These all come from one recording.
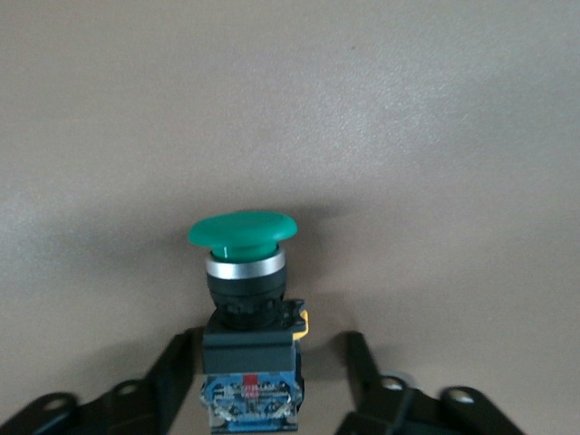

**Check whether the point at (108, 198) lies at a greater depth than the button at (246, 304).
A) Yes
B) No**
A

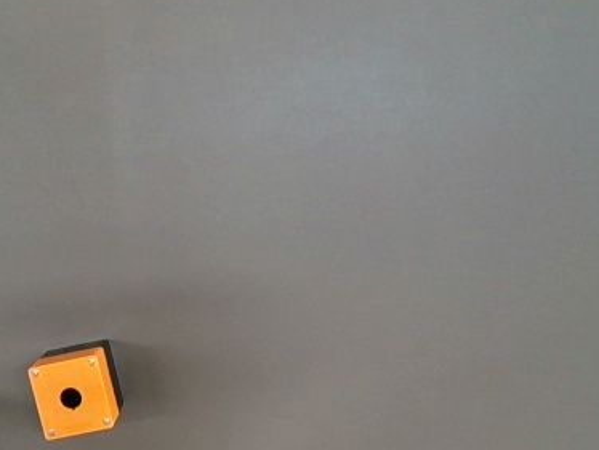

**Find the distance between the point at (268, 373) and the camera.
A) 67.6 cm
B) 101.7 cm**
A

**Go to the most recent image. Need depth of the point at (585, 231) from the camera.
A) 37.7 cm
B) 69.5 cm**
B

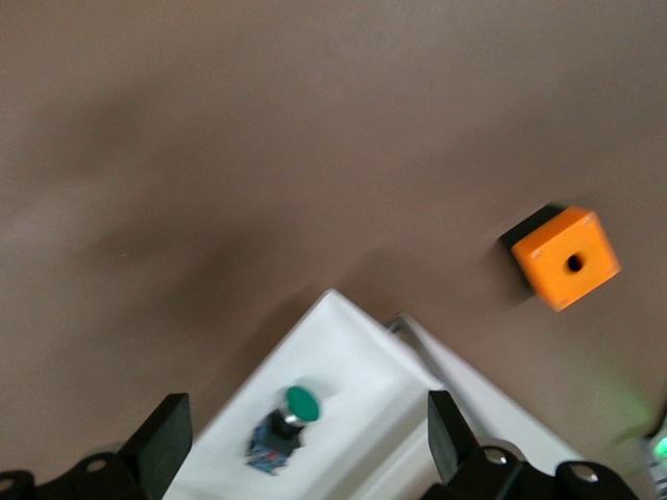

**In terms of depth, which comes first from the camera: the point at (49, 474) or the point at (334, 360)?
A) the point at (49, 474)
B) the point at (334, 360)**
B

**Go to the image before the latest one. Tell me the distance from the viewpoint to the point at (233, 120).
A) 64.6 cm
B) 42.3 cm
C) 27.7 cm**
A

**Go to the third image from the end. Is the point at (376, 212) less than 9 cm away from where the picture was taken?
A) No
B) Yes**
A

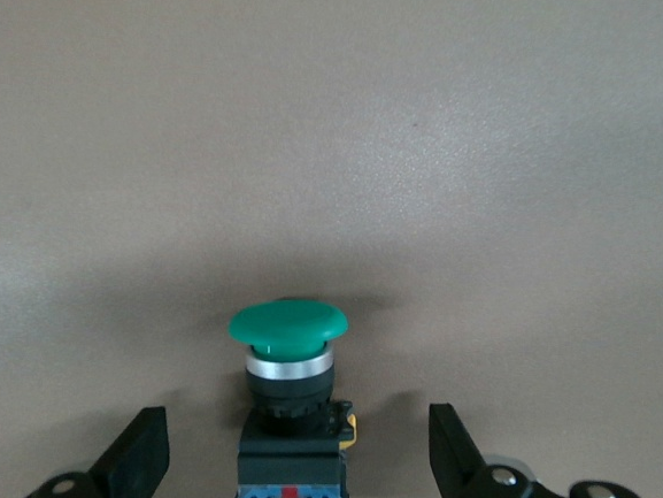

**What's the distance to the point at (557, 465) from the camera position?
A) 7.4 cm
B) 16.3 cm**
B

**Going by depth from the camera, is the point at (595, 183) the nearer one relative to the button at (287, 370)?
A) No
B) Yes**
A

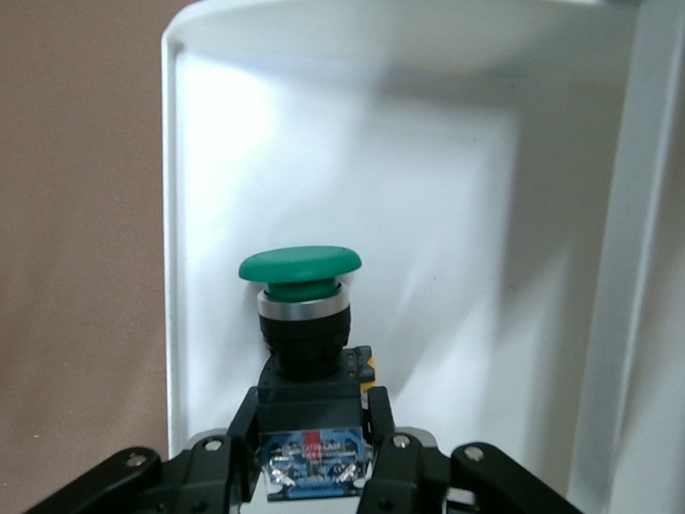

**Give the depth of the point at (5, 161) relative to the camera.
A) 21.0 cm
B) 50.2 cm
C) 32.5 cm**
A

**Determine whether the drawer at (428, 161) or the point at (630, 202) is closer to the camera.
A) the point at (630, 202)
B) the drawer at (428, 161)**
A

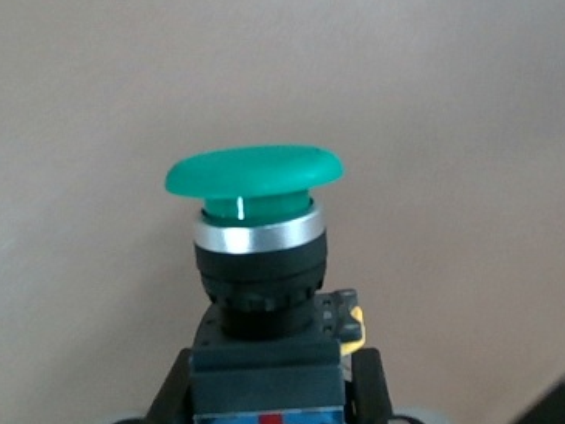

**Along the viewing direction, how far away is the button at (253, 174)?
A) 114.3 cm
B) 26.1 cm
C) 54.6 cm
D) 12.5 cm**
D

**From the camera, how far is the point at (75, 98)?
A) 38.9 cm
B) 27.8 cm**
B

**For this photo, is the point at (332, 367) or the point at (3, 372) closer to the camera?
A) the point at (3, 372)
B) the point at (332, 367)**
B

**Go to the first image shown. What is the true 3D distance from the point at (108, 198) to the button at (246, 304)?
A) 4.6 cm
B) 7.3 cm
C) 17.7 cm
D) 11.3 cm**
B

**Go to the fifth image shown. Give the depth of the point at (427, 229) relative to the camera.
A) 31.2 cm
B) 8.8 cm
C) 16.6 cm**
C

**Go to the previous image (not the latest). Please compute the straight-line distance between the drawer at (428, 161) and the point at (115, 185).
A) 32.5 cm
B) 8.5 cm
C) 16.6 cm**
C

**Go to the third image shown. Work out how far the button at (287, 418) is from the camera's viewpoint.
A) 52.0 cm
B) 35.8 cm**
B

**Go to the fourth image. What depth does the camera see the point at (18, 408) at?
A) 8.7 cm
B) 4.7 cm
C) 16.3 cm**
C

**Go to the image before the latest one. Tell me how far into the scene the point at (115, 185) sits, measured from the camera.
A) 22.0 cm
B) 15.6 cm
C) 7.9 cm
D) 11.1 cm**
A

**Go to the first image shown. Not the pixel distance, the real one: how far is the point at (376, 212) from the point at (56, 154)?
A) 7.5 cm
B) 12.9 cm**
B

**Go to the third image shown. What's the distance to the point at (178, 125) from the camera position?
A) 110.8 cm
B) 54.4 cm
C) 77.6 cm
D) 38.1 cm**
D

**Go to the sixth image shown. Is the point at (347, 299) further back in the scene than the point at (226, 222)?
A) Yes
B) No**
A

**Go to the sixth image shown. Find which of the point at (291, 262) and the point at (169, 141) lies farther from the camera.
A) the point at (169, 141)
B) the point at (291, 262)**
A

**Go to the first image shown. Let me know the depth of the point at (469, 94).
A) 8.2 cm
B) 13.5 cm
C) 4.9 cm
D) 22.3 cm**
B

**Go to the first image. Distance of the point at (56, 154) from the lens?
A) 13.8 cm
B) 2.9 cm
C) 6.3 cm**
A

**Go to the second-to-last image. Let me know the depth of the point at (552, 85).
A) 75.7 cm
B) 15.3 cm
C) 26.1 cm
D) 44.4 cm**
B

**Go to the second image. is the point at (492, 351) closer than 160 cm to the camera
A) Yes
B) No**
A

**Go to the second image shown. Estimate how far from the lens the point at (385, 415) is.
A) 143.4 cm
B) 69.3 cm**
B

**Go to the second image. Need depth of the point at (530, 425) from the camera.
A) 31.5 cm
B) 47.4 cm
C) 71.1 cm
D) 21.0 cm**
C

